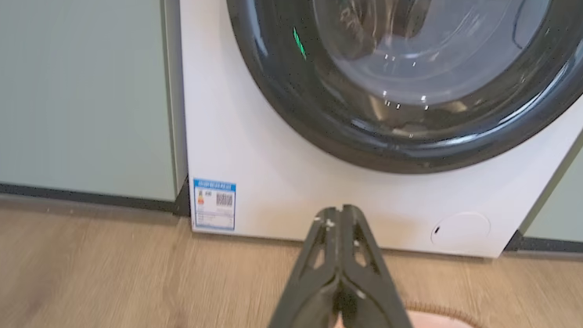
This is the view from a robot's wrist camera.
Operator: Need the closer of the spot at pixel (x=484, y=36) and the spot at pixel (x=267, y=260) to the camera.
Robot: the spot at pixel (x=484, y=36)
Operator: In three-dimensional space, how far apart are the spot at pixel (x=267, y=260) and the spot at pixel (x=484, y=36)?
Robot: approx. 51.1 centimetres
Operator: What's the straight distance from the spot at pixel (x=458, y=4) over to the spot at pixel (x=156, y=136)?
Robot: approx. 46.8 centimetres
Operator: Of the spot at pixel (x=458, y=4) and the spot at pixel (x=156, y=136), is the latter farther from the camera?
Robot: yep
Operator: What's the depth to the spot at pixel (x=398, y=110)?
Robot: approx. 53.5 centimetres
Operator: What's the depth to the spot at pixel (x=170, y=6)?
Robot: approx. 48.9 centimetres
